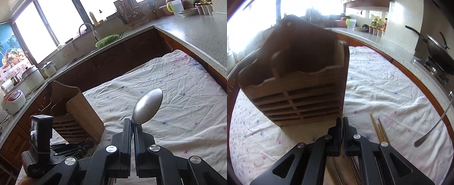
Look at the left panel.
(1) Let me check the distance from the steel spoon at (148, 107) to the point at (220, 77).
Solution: Approx. 300 mm.
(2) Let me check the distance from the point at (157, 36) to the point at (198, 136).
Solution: Approx. 1155 mm.
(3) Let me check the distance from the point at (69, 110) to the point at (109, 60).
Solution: Approx. 1119 mm.
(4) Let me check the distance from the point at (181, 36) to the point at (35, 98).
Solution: Approx. 1472 mm.
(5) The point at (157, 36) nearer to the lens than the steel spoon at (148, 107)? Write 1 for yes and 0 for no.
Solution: 0
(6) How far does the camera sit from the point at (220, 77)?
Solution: Approx. 263 mm.
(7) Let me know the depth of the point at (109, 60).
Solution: Approx. 1347 mm.
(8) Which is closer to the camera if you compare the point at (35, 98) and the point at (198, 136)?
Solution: The point at (198, 136).
